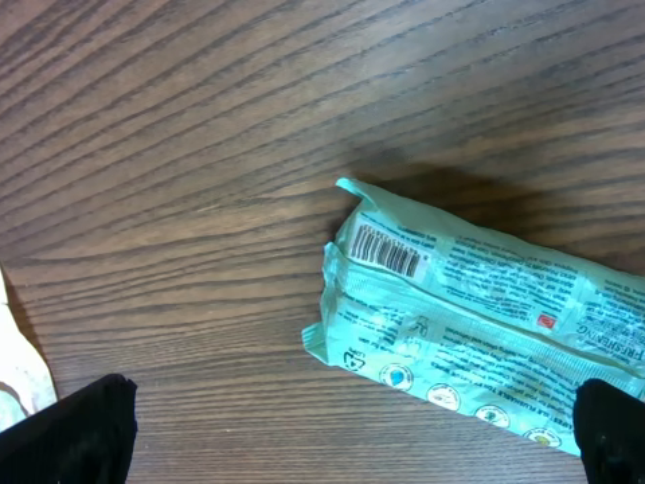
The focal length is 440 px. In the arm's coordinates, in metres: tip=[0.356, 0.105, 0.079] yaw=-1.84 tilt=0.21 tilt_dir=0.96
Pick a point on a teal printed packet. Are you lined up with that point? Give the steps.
Teal printed packet: pixel (475, 317)
Where the gripper would land: (400, 281)
Offset right in the image: about 0.025 m
Offset up in the image: about -0.010 m
Image right, in the arm's axes = (cos(yaw), sin(yaw)) = (cos(-1.84), sin(-1.84)) = (-0.266, -0.964)
Image up, in the arm's axes = (-sin(yaw), cos(yaw)) = (0.964, -0.266)
Move = offset right * image right + offset up * image up = 0.025 * (-0.266, -0.964) + (-0.010) * (0.964, -0.266) = (-0.016, -0.021) m
Goal = tip + move = (0.356, 0.105) + (-0.016, -0.021) = (0.340, 0.084) m
Length of the move = sqrt((-0.016)^2 + (-0.021)^2) = 0.026 m
Lined up (within 0.02 m)? 0.026 >= 0.02, so no
